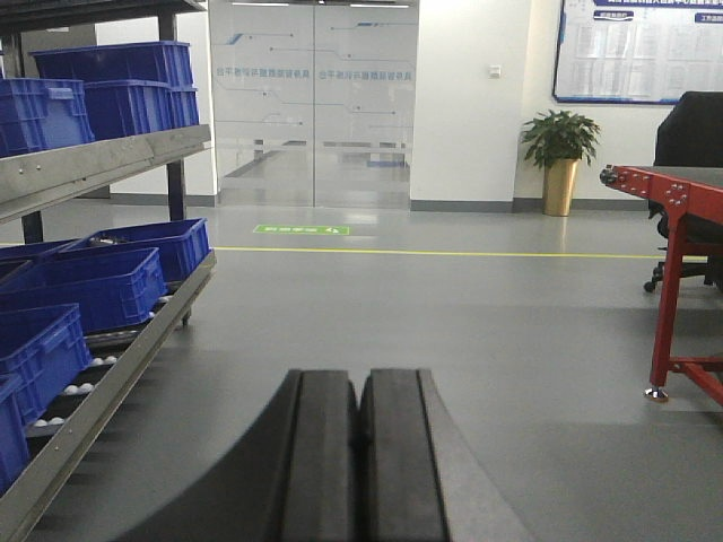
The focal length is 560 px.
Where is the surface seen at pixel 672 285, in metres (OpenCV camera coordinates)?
(1.077, 0.125, 1.901)

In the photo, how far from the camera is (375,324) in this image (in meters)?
2.518

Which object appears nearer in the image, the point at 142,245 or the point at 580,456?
the point at 580,456

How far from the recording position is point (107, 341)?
61.65 inches

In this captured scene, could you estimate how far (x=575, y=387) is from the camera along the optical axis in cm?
201.1

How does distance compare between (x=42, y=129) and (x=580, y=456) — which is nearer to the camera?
(x=42, y=129)

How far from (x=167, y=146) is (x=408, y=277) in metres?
1.758

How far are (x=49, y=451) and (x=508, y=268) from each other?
9.251ft

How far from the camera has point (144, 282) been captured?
5.695 feet

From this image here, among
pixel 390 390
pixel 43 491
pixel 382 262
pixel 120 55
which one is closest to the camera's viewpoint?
pixel 390 390

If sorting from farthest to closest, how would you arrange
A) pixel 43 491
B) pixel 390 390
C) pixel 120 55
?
pixel 120 55, pixel 43 491, pixel 390 390

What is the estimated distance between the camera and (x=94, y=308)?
163.4cm

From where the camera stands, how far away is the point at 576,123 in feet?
15.534

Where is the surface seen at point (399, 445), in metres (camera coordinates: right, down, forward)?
(0.007, 0.032, 0.089)

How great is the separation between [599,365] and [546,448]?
675 mm

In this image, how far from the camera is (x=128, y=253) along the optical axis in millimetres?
1880

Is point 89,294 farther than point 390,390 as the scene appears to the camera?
Yes

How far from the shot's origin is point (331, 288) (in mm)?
2998

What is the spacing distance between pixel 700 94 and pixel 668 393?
1.961 meters

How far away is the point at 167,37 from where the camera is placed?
2.186 metres

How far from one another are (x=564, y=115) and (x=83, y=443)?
463.3 cm

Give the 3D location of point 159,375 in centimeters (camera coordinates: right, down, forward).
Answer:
(-70.6, 46.5, 203.8)

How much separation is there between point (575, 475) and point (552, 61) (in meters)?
4.270
